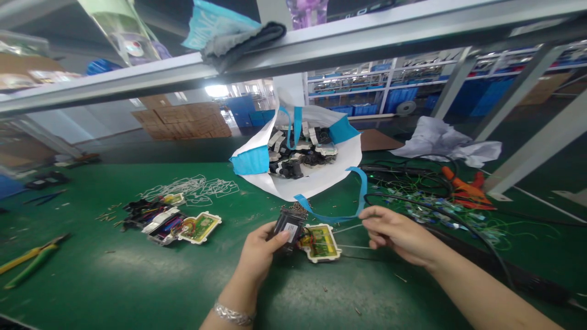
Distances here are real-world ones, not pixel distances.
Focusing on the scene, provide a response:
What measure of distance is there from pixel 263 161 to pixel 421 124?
634mm

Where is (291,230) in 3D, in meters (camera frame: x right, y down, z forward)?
(0.008, 0.147, 0.248)

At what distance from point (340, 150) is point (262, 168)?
1.109ft

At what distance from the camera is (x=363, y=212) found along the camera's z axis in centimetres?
26.2

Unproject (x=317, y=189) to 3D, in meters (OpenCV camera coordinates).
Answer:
(0.082, 0.088, 0.396)

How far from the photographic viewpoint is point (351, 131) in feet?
1.478

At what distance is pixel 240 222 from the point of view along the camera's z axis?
15.54 inches

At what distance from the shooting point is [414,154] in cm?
63.5

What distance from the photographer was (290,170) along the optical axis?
54.5cm

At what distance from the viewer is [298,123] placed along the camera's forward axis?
17.32 inches

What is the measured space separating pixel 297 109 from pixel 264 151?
0.201 meters

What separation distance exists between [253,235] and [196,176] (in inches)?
22.65

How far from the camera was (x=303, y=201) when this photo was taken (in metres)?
0.361

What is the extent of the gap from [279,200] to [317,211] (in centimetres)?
12.3

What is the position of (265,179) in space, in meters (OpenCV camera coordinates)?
(-0.053, 0.046, 0.364)

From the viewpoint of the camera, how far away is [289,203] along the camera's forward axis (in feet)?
1.447

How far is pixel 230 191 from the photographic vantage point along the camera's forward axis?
0.541 m
